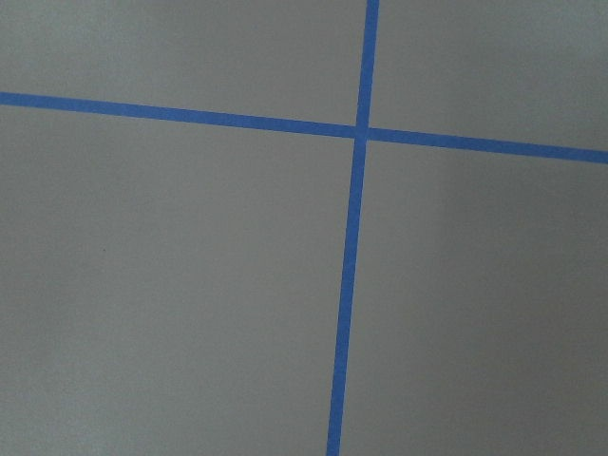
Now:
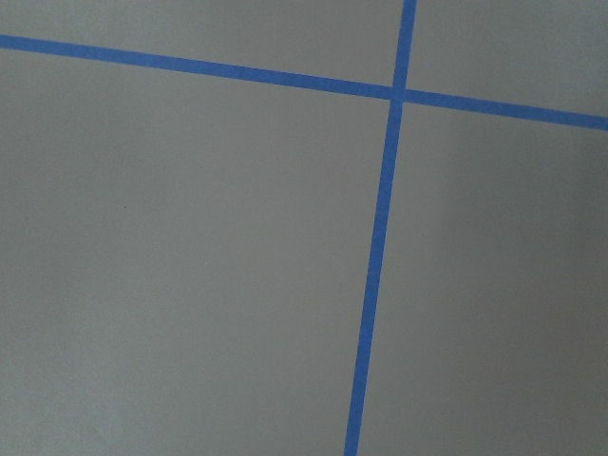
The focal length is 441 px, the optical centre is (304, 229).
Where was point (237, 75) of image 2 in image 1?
[207, 120]
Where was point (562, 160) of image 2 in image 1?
[522, 188]
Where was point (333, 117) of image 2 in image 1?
[301, 156]
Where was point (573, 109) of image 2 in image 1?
[529, 140]
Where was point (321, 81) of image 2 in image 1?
[288, 123]
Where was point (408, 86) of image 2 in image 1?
[370, 125]
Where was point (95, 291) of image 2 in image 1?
[76, 332]
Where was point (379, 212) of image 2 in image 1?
[348, 245]
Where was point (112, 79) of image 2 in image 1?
[89, 128]
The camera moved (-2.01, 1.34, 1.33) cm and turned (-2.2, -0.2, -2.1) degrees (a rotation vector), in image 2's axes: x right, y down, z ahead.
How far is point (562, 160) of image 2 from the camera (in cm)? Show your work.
Match in image 1: (522, 188)
Lens distortion: small
With the camera's turn undone = (522, 188) rotated by (2.2, 0.2, 2.1) degrees = (526, 179)
Shift in x = 526 - 562 = -36 px
Pixels from centre = 526 - 304 = 222 px
Depth = (focal length · move right - pixels from centre · move ahead) / shift = (441 · (-2.01) - 222 · 1.33) / (-36) = (-886.41 - 295.26) / (-36) = -1181.67 / (-36) = 32.8 cm
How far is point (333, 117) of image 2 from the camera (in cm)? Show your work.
Match in image 1: (301, 156)
Lens distortion: small
With the camera's turn undone = (301, 156) rotated by (2.2, 0.2, 2.1) degrees = (306, 138)
Shift in x = 306 - 333 = -27 px
Pixels from centre = 306 - 304 = 2 px
Depth = (focal length · move right - pixels from centre · move ahead) / shift = (441 · (-2.01) - 2 · 1.33) / (-27) = (-886.41 - 2.66) / (-27) = -889.07 / (-27) = 32.9 cm
